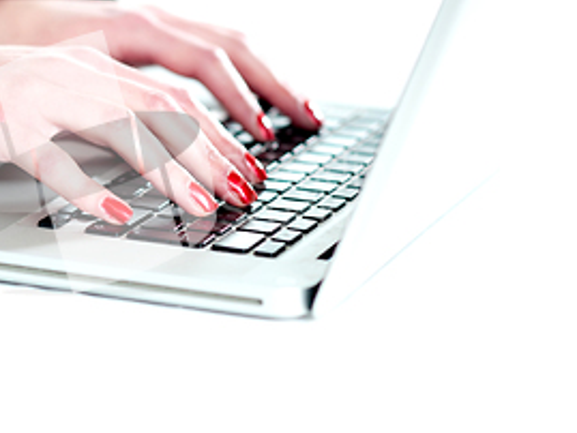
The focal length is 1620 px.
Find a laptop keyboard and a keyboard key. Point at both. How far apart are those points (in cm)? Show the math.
Laptop keyboard: pixel (279, 198), depth ≈ 76.4 cm
Keyboard key: pixel (116, 228), depth ≈ 71.5 cm
Offset in the image plane ≈ 7.5 cm
Depth offset = 76.4 − 71.5 = 4.9 cm
Straight-line distance = √(offset in the image plane² + depth offset²) = √(7.5² + 4.9²) = 9.0 cm
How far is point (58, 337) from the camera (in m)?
0.67
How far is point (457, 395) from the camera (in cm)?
64.2
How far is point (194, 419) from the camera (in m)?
0.63
